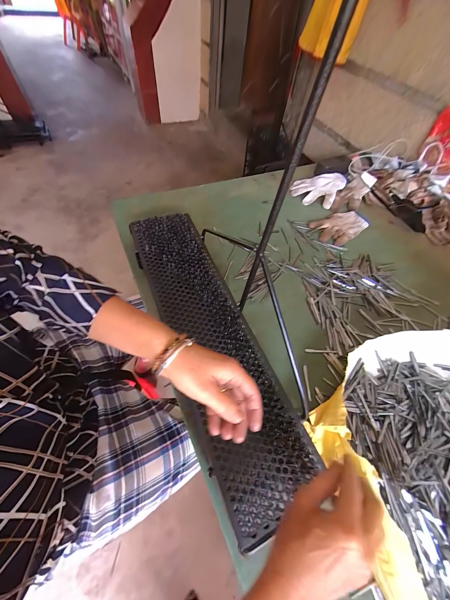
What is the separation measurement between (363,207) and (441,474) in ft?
2.411

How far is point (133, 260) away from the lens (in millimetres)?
580

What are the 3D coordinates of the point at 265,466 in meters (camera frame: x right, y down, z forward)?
(0.056, 0.230, 0.324)

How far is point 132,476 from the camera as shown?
38.0cm

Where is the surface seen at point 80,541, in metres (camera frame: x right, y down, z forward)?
(-0.207, 0.347, 0.335)

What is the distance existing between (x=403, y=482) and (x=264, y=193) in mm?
783

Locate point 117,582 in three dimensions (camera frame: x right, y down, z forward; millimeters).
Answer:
(-324, 854, 705)

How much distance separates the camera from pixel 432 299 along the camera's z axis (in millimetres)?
592

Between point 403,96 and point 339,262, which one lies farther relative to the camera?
point 403,96

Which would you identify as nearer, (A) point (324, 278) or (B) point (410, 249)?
(A) point (324, 278)

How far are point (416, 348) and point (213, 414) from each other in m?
0.452

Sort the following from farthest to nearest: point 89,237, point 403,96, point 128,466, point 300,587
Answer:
point 89,237
point 403,96
point 128,466
point 300,587

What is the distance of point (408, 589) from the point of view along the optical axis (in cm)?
28.8

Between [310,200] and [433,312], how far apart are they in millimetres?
472

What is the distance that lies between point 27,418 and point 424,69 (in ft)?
4.355

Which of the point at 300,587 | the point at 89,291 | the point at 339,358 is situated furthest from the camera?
the point at 339,358

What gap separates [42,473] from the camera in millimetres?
237

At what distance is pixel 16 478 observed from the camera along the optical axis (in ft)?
0.684

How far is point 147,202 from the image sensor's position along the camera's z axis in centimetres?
69.1

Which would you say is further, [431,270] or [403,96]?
[403,96]

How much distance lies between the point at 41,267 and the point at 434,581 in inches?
25.18

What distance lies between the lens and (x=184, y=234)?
53.6 cm

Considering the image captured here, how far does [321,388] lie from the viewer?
45.4 cm
